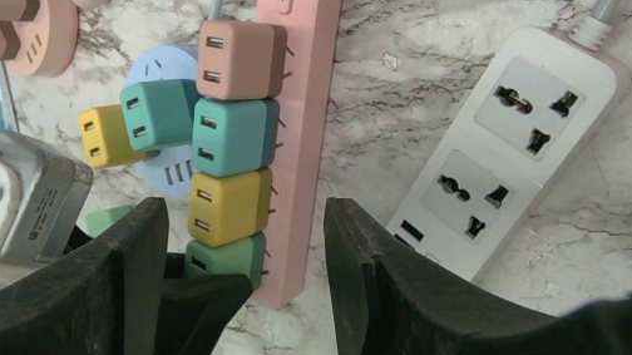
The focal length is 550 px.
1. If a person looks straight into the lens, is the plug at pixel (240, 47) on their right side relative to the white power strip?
yes
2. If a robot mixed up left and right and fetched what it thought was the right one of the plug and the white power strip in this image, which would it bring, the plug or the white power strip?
the plug
